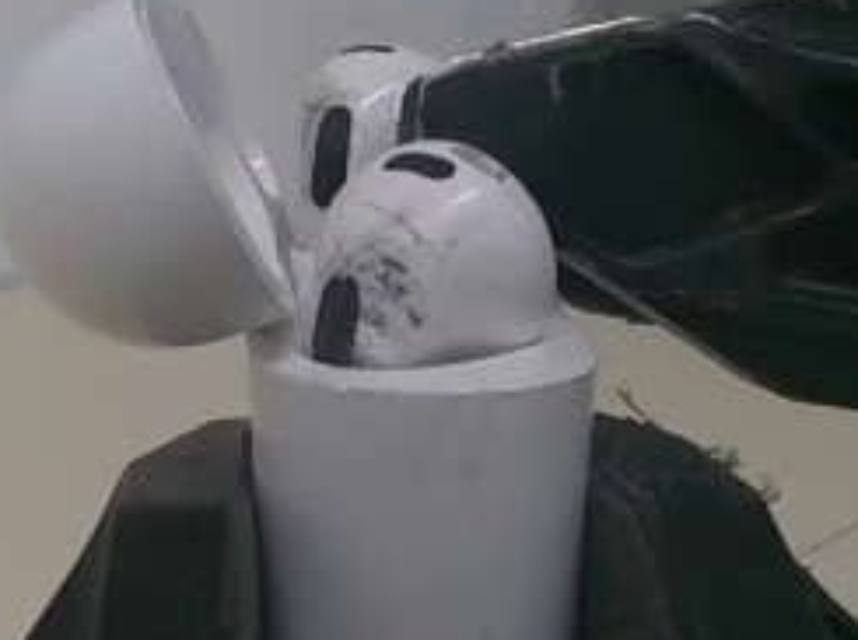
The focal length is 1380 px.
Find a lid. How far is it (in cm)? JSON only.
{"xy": [134, 176], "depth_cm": 7.7}
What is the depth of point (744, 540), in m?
0.074
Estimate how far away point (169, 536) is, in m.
0.076
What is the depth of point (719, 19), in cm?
7.9
